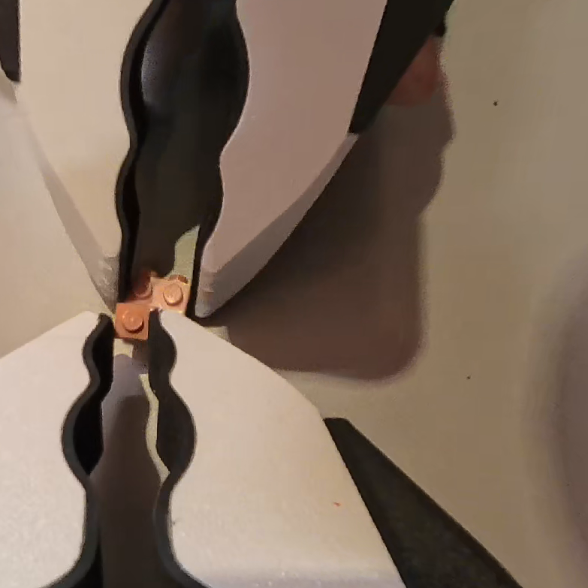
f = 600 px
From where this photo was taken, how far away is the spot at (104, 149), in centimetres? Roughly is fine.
around 12 cm
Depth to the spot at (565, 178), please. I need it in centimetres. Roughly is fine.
around 18 cm
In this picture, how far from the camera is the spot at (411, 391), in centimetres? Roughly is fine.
around 16 cm
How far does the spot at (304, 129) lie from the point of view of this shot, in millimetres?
around 128 mm
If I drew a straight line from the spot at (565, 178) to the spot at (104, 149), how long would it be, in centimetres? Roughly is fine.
around 12 cm
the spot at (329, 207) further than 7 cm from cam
yes
